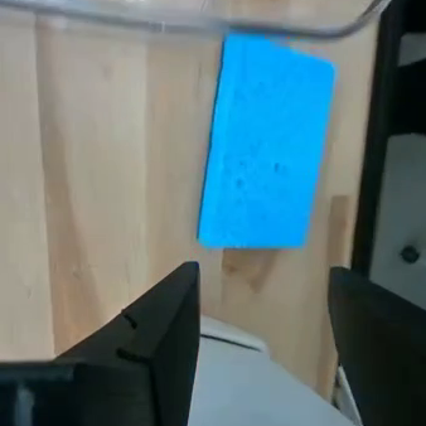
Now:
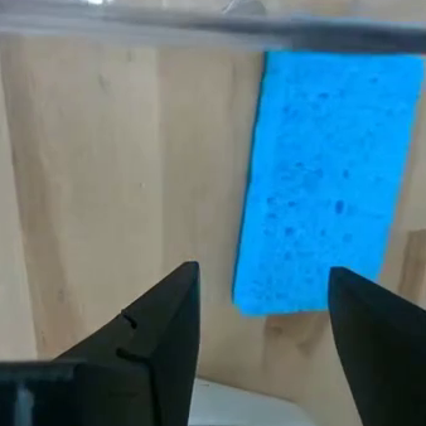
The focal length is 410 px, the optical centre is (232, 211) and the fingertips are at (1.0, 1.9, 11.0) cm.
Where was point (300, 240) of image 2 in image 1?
[248, 190]
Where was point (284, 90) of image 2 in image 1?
[235, 78]
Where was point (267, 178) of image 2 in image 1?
[224, 142]
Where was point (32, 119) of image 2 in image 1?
[57, 94]
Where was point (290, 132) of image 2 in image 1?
[240, 110]
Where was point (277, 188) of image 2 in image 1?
[231, 150]
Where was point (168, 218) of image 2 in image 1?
[151, 169]
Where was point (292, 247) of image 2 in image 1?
[243, 196]
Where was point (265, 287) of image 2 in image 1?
[222, 227]
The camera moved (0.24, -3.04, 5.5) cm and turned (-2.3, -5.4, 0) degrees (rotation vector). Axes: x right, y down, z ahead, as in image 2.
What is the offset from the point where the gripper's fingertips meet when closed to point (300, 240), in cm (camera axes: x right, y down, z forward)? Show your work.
Match in image 1: (248, 190)
Lens distortion: small
Corrected for the turn = (248, 190) rotated by (2.3, 5.4, 0) degrees = (287, 173)
Parallax in y = 173 - 240 = -67 px
Pixels from centre = 173 - 211 = -38 px
Depth = (focal length * move down - pixels from centre * move ahead) / parallax = (410 * (-3.04) - (-38) * 5.5) / (-67) = (-1246.4 - (-209)) / (-67) = -1037.4 / (-67) = 15.5 cm
Right of the camera = (x - centre x) * depth / focal length = (300 - 232) * 15.5 / 410 = 2.6 cm
Down from the camera = (y - centre y) * depth / focal length = (240 - 211) * 15.5 / 410 = 1.1 cm
Offset = (right, down, depth) - fingertips = (2.6, 1.1, 15.5) - (1.0, 1.9, 11.0) = (1.6, -0.8, 4.5) cm
Between the fingers? no
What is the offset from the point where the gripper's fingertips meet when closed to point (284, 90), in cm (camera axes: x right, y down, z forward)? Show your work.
Match in image 1: (235, 78)
Lens distortion: small
Corrected for the turn = (235, 78) rotated by (2.3, 5.4, 0) degrees = (274, 59)
Parallax in y = 59 - 90 = -31 px
Pixels from centre = 59 - 211 = -152 px
Depth = (focal length * move down - pixels from centre * move ahead) / parallax = (410 * (-3.04) - (-152) * 5.5) / (-31) = (-1246.4 - (-836)) / (-31) = -410.4 / (-31) = 13.2 cm
Right of the camera = (x - centre x) * depth / focal length = (284 - 232) * 13.2 / 410 = 1.7 cm
Down from the camera = (y - centre y) * depth / focal length = (90 - 211) * 13.2 / 410 = -3.9 cm
Offset = (right, down, depth) - fingertips = (1.7, -3.9, 13.2) - (1.0, 1.9, 11.0) = (0.7, -5.8, 2.2) cm
Between the fingers? no
